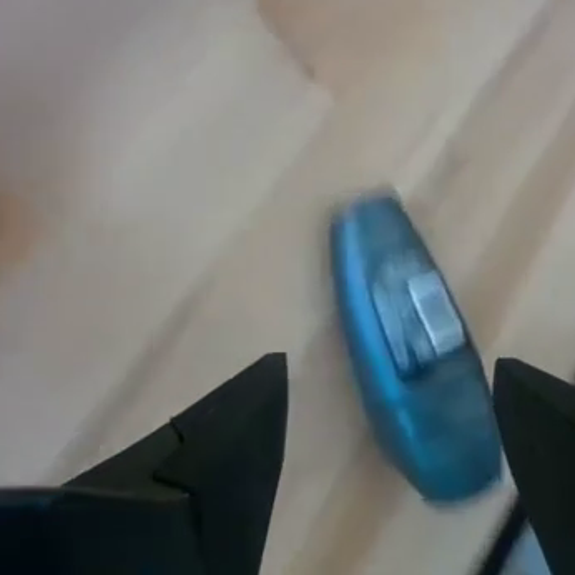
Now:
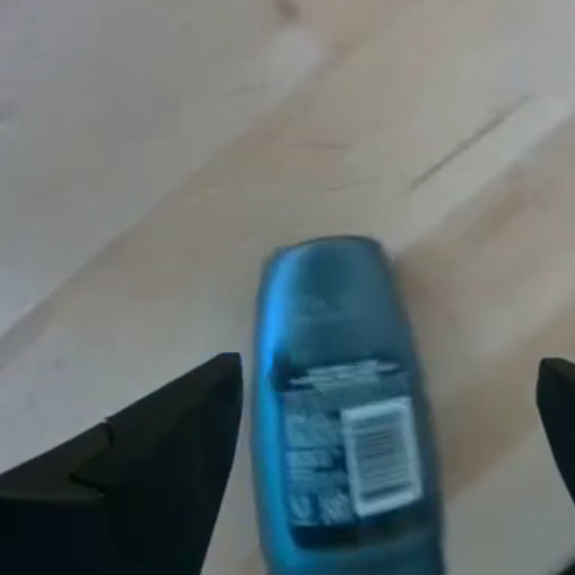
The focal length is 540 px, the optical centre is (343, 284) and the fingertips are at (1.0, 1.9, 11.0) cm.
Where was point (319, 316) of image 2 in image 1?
[377, 243]
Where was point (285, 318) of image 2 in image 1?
[359, 247]
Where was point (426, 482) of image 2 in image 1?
[463, 328]
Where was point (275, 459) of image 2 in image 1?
[373, 329]
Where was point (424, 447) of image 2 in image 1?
[454, 308]
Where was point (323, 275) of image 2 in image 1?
[373, 221]
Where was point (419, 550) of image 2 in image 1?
[470, 371]
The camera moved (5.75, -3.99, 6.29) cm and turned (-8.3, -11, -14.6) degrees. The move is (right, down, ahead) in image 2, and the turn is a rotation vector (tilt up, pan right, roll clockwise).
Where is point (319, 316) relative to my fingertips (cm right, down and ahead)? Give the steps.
Same point in image 1: (377, 243)
Lens distortion: small
Corrected for the turn = (377, 243) rotated by (8.3, 11, 14.6) degrees = (505, 185)
Shift in x = 505 - 319 = 186 px
Pixels from centre = 505 - 343 = 162 px
Depth = (focal length * move right - pixels from centre * move ahead) / shift = (540 * 5.75 - 162 * 6.29) / 186 = (3105 - 1018.98) / 186 = 2086.02 / 186 = 11.2 cm
Right of the camera = (x - centre x) * depth / focal length = (319 - 343) * 11.2 / 540 = -0.5 cm
Down from the camera = (y - centre y) * depth / focal length = (316 - 284) * 11.2 / 540 = 0.7 cm
From the fingertips = (right, down, depth) - fingertips = (-0.5, 0.7, 11.2) - (1.0, 1.9, 11.0) = (-1.5, -1.2, 0.2) cm
If I closed now, would that point be between the fingertips? maybe
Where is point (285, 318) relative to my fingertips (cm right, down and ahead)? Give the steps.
Same point in image 1: (359, 247)
Lens distortion: small
Corrected for the turn = (359, 247) rotated by (8.3, 11, 14.6) degrees = (485, 185)
Shift in x = 485 - 285 = 200 px
Pixels from centre = 485 - 343 = 142 px
Depth = (focal length * move right - pixels from centre * move ahead) / shift = (540 * 5.75 - 142 * 6.29) / 200 = (3105 - 893.18) / 200 = 2211.82 / 200 = 11.1 cm
Right of the camera = (x - centre x) * depth / focal length = (285 - 343) * 11.1 / 540 = -1.2 cm
Down from the camera = (y - centre y) * depth / focal length = (318 - 284) * 11.1 / 540 = 0.7 cm
From the fingertips = (right, down, depth) - fingertips = (-1.2, 0.7, 11.1) - (1.0, 1.9, 11.0) = (-2.2, -1.2, 0.1) cm
If I closed now, would that point be between the fingertips? maybe
